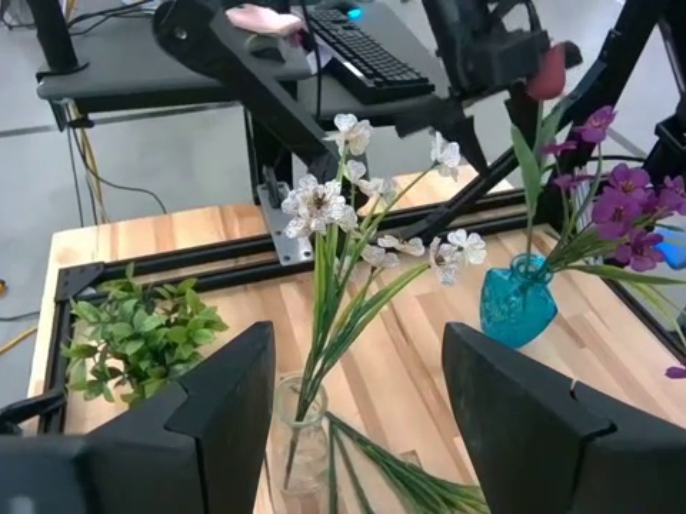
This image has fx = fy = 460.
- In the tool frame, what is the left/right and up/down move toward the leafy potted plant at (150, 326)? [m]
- Left 0.163 meters; down 0.142 meters.
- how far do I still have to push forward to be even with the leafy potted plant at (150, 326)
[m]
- 0.276 meters.
